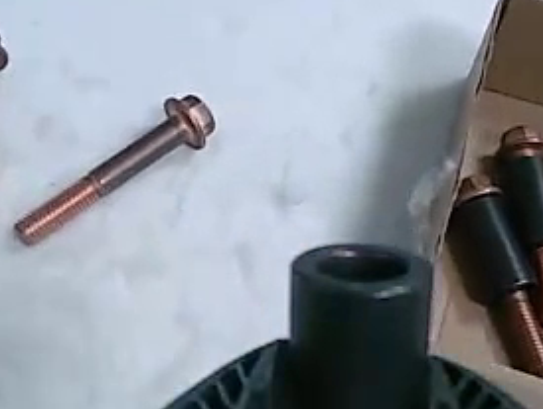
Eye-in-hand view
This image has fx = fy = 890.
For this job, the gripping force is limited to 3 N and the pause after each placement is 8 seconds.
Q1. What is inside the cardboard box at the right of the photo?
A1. Copper-coloured bolts fitted with dark sleeves are in the cardboard box.

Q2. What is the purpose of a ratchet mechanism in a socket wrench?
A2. It allows the handle to swing back without turning the fastener, so the tool need not be repositioned after each stroke.

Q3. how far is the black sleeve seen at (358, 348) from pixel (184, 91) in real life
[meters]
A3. approximately 0.223 metres

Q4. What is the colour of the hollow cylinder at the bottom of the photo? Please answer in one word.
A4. Black

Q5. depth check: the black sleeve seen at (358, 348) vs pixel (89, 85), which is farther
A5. pixel (89, 85)

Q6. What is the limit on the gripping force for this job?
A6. 3 N

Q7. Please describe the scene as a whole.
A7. A copper-coloured flanged bolt lies on a white surface. A cardboard box at the right holds similar bolts fitted with black sleeves. A black hollow cylinder stands upright at the bottom, in front of dark, ribbed parts that are probably the gripper.

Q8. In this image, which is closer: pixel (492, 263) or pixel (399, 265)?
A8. pixel (399, 265)

